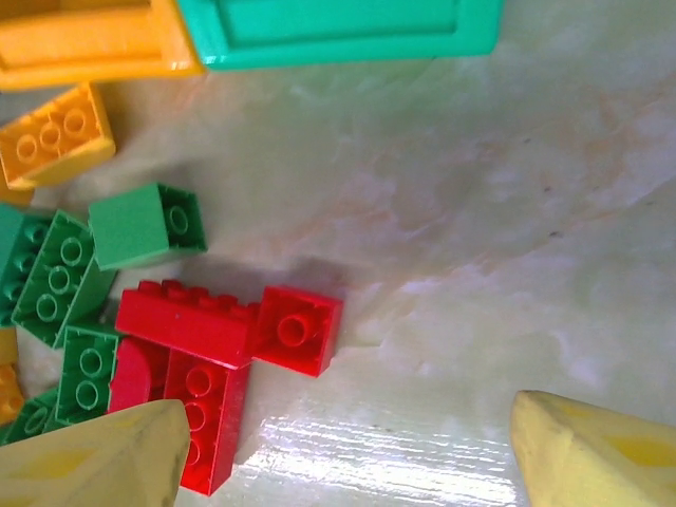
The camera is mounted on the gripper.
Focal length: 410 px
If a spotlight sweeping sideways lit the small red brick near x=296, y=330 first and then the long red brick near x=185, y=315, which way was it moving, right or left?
Left
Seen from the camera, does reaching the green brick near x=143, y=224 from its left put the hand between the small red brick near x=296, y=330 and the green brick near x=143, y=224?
No
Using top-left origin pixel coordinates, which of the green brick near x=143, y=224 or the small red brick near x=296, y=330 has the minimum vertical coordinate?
The green brick
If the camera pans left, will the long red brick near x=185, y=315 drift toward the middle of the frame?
Yes
